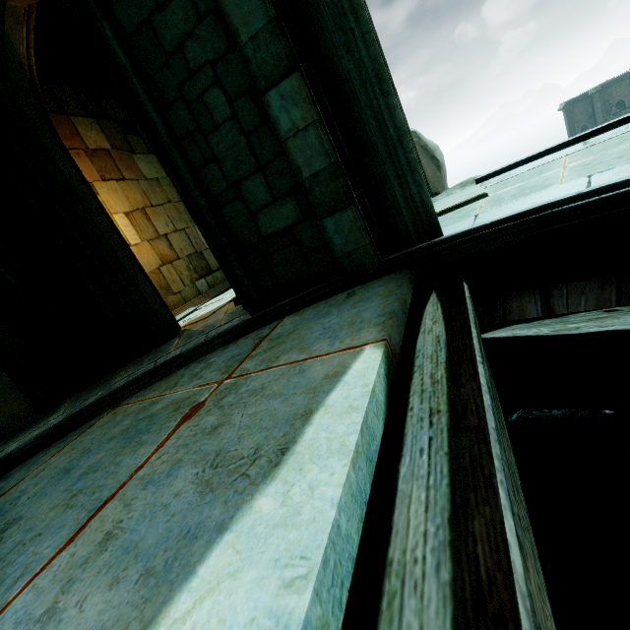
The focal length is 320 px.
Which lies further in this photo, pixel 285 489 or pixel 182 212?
pixel 182 212

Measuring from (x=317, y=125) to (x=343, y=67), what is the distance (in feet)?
1.72

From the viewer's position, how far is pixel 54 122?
6703mm

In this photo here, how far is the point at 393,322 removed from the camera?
2090mm

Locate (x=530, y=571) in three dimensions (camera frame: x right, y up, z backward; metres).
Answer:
(0.63, -0.75, -0.92)

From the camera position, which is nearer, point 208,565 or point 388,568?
point 388,568

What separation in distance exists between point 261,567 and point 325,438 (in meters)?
0.49

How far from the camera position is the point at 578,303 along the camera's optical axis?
7.06 ft

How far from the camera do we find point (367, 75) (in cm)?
276

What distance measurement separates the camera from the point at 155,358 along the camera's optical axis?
445 cm

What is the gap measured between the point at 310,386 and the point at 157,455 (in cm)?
101

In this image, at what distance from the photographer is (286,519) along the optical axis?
1.03 metres

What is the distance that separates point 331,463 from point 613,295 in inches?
86.5

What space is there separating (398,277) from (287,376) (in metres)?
1.49

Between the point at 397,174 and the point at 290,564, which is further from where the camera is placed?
the point at 397,174

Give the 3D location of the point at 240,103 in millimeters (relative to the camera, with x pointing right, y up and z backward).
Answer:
(-703, 1997, -2979)

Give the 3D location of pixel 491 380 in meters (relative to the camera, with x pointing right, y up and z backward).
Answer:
(1.03, -0.38, -1.84)

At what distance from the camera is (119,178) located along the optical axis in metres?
7.65

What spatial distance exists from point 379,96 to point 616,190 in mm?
1952

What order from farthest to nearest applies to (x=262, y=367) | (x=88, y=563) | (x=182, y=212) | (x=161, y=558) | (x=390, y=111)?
(x=182, y=212), (x=390, y=111), (x=262, y=367), (x=88, y=563), (x=161, y=558)

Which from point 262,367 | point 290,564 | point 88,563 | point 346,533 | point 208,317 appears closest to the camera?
point 290,564

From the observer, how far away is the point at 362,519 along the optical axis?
1.09 metres

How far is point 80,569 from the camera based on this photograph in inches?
49.7
